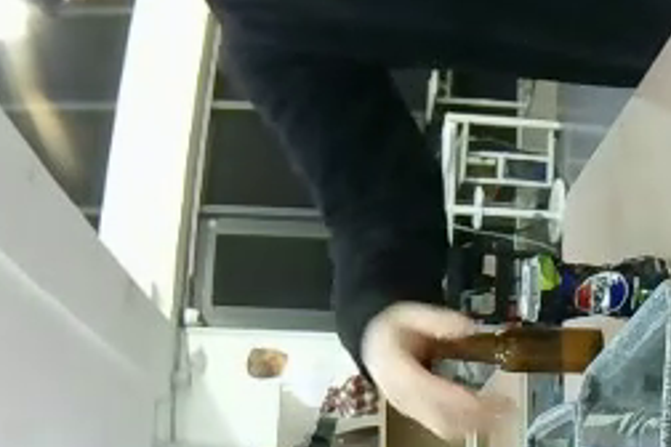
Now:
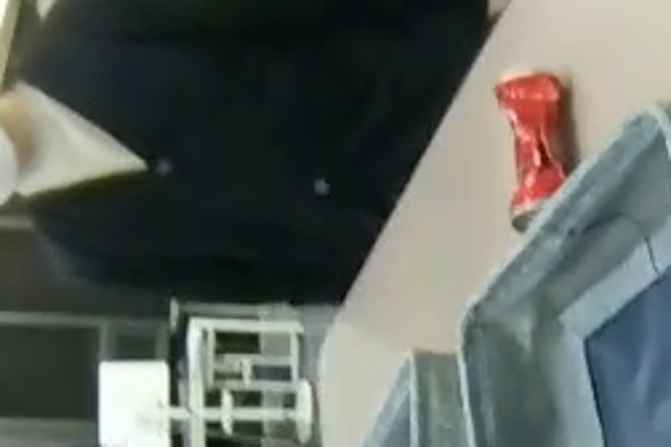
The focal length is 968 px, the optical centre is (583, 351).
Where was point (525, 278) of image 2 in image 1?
out of view
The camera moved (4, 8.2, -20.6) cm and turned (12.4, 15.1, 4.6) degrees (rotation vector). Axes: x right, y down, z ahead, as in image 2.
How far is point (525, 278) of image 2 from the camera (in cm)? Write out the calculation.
Same point in image 1: out of view, so can't triangulate
Estimated depth ≈ 61.7 cm
